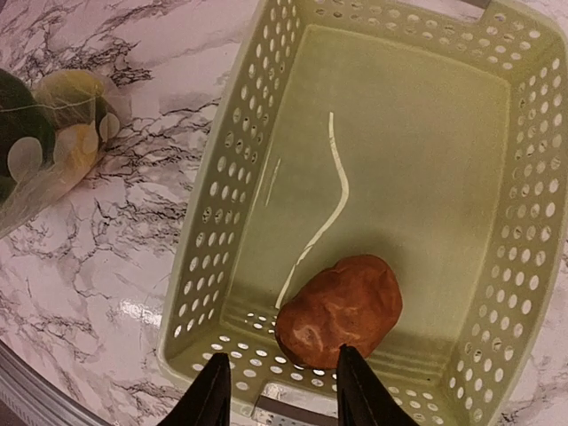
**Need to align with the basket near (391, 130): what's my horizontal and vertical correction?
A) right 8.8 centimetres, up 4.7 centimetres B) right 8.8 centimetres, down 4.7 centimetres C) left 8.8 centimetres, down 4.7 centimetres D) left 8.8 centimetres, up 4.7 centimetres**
A) right 8.8 centimetres, up 4.7 centimetres

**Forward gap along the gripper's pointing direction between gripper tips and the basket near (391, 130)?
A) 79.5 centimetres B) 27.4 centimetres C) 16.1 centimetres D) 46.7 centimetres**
C) 16.1 centimetres

